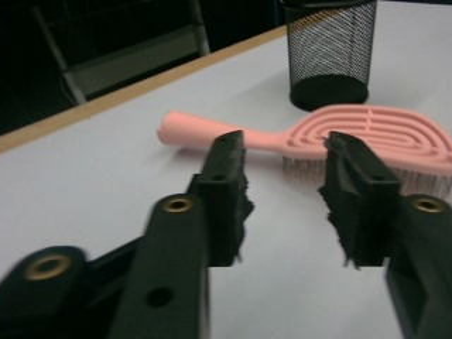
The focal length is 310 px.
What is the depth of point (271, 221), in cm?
20.3
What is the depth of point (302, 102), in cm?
31.3
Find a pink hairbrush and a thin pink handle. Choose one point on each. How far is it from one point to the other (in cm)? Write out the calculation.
Pink hairbrush: pixel (406, 137), depth ≈ 20.6 cm
Thin pink handle: pixel (187, 130), depth ≈ 25.1 cm
Difference across the image ≈ 15.9 cm
Depth difference = 25.1 - 20.6 = 4.5 cm
Straight-line distance = √(difference across the image² + depth difference²) = √(15.9² + 4.5²) = 16.5 cm
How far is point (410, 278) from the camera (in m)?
0.07
